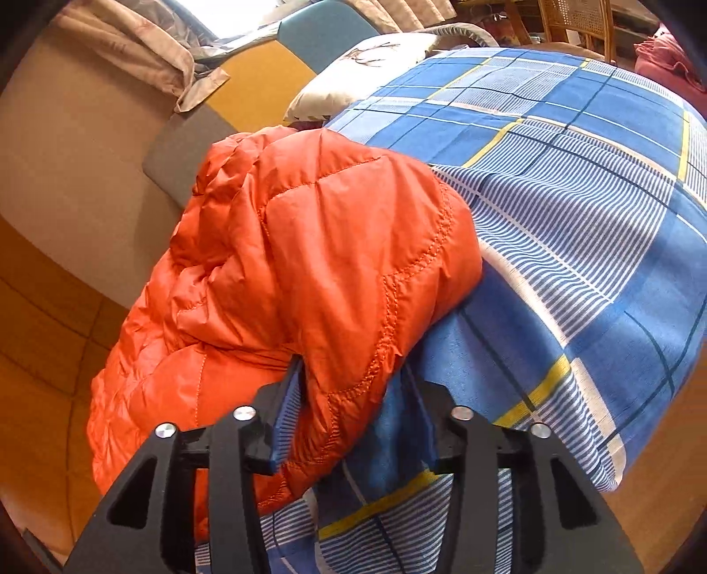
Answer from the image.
measured depth of the jacket at (318, 265) = 98 millimetres
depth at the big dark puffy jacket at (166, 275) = Big dark puffy jacket not found
estimated depth of point (321, 153) = 112 millimetres
